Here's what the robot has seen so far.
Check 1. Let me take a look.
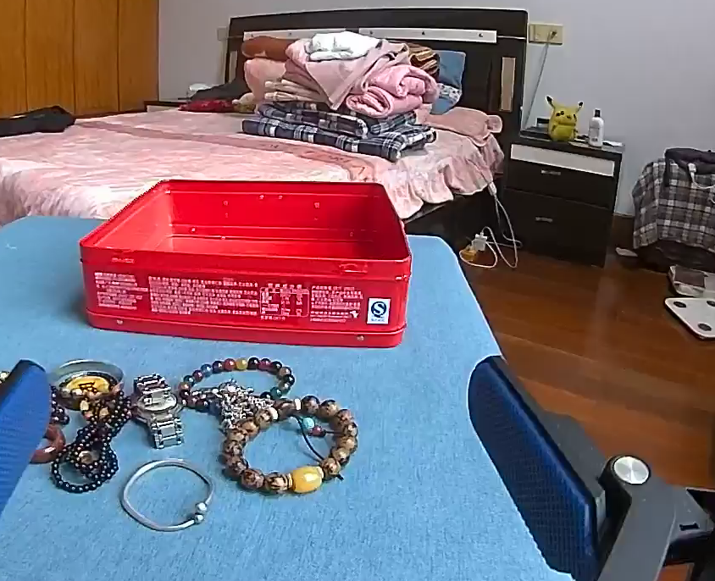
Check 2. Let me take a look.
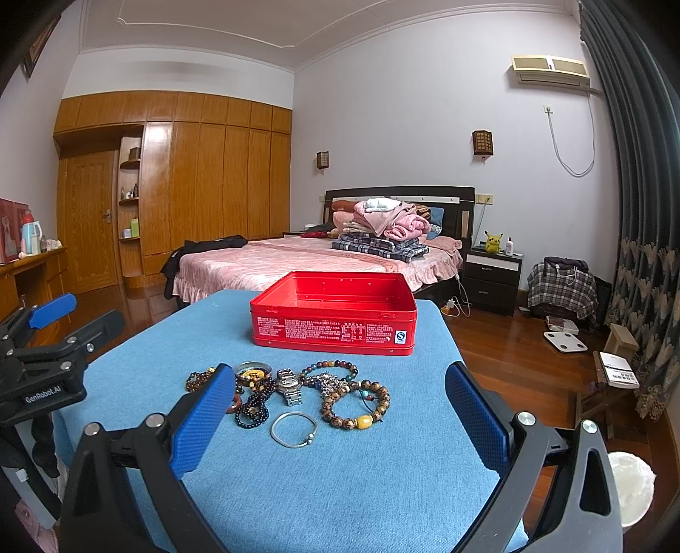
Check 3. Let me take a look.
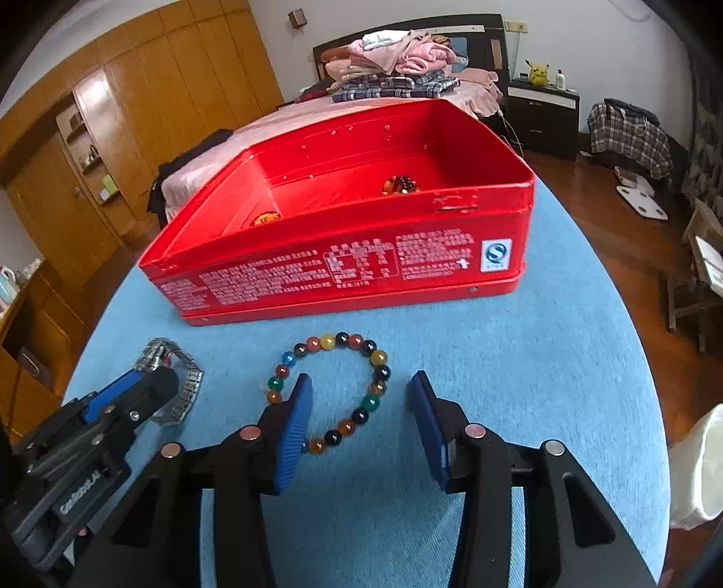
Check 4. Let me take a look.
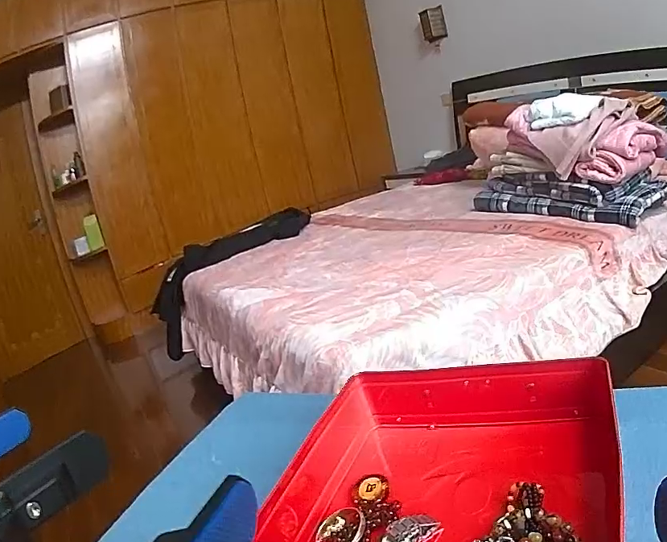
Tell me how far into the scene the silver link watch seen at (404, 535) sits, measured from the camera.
32.2 cm

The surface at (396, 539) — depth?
32.2 cm

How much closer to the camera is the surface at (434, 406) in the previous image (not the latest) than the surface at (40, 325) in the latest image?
304.6 cm

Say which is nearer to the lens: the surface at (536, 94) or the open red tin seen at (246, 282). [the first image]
The open red tin seen at (246, 282)

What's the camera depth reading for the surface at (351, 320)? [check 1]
36.5 cm

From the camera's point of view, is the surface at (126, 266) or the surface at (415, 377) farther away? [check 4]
The surface at (126, 266)

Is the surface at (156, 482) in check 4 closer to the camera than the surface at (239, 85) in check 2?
Yes

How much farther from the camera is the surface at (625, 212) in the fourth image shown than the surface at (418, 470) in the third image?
105.2 cm

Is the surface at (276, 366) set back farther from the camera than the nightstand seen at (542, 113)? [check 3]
No

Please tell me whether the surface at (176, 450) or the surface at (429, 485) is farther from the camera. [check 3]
The surface at (429, 485)

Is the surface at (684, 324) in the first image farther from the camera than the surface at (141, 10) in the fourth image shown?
No

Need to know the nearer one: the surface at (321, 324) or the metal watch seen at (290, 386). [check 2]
The metal watch seen at (290, 386)

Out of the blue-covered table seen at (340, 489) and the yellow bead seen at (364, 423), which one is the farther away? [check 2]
The yellow bead

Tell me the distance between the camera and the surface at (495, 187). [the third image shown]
9.4 cm

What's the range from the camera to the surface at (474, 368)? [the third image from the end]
115.5 cm

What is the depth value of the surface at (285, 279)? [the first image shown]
35.0 cm

